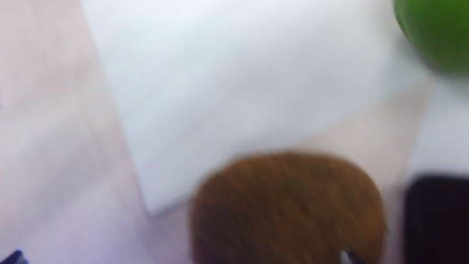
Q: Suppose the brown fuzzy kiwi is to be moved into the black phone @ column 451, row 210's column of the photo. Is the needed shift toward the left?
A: no
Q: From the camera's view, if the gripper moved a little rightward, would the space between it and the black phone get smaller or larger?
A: smaller
